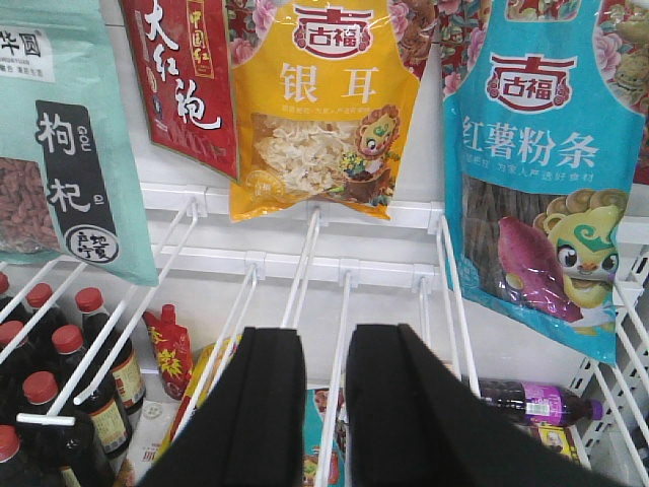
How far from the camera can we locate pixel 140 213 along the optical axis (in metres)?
0.293

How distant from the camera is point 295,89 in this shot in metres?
0.442

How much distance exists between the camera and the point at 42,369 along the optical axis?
23.86 inches

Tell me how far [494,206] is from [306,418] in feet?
1.327

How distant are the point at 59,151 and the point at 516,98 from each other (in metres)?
0.351

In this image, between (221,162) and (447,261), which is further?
(447,261)

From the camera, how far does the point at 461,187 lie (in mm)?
517

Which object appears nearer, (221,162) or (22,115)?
(22,115)

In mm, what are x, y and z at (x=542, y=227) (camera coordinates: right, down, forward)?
(200, -1, 456)

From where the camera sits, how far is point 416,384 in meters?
0.092

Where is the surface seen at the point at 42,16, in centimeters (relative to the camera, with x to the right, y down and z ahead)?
(-12.8, -9.7, 23.1)

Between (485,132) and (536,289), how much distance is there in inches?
6.37

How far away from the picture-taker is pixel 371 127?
0.477 metres

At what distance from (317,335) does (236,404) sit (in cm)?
67.2

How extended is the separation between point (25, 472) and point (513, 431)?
0.594 meters

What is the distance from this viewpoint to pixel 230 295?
27.93 inches

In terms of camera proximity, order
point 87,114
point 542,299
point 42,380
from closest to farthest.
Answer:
1. point 87,114
2. point 542,299
3. point 42,380

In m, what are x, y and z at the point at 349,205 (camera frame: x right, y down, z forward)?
(0.031, -0.026, 0.558)

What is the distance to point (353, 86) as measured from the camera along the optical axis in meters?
0.446

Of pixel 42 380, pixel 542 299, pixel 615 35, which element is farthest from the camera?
pixel 42 380

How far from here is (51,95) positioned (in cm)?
25.4

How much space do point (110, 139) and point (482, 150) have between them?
0.330 metres

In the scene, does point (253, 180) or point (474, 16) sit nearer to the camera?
point (474, 16)
